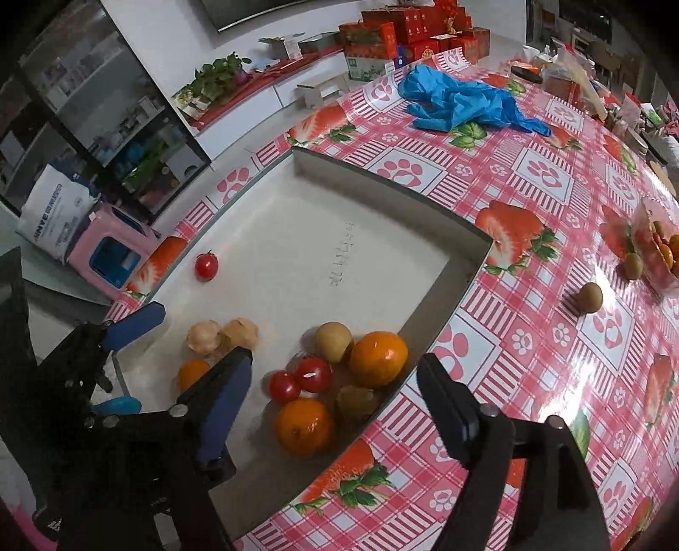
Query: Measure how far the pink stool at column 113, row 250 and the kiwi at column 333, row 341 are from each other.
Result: approximately 127.7 centimetres
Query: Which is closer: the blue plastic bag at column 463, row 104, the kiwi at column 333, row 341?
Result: the kiwi
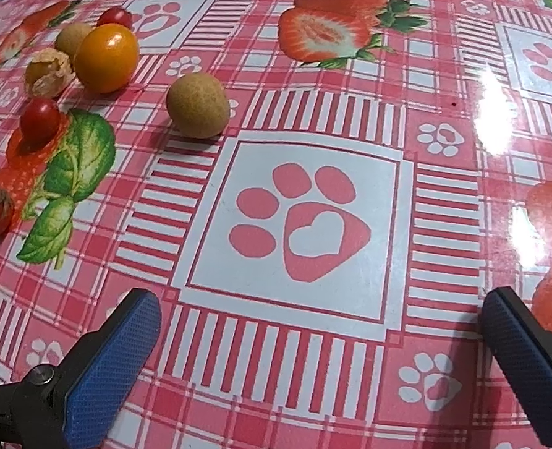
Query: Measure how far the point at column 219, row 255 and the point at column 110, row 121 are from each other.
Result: approximately 9.3 centimetres
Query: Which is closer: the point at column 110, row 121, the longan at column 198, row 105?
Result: the longan at column 198, row 105
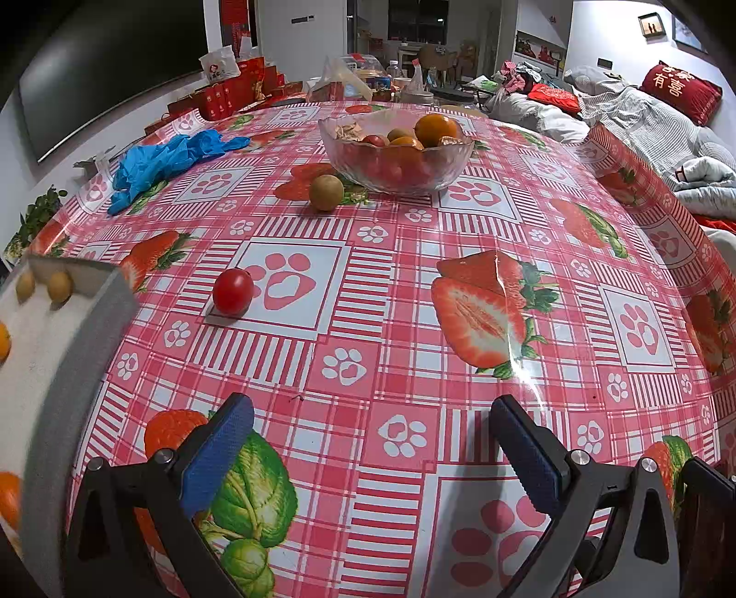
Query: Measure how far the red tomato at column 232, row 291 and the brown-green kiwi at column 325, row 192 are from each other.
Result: approximately 9.7 centimetres
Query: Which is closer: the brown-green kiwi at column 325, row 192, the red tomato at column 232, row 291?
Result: the red tomato
